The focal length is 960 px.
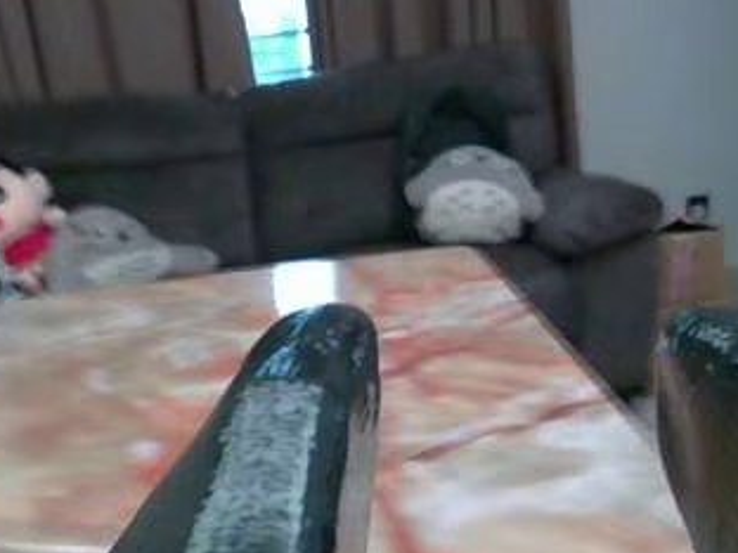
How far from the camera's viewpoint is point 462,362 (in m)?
0.696

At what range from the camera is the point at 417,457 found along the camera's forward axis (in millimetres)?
544

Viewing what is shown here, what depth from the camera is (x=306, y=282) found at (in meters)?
0.987

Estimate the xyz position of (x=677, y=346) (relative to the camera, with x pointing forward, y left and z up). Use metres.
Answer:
(0.093, -0.030, -0.007)

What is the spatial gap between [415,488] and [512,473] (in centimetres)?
5.4

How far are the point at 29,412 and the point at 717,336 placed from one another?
677mm

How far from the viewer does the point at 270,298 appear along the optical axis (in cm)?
94.1

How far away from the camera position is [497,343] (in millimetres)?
732

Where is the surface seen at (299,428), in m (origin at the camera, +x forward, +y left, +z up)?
(0.069, 0.005, -0.011)

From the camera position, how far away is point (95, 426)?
649mm

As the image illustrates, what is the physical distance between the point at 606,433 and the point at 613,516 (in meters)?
0.101

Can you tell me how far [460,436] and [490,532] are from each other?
4.71 inches

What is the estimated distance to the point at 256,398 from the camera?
0.073m

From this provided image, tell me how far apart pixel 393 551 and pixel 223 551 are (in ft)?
1.316

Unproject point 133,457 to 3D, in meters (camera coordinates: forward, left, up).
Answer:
(0.585, 0.146, -0.113)

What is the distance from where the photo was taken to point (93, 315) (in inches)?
37.66

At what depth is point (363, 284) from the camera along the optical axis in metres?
0.953
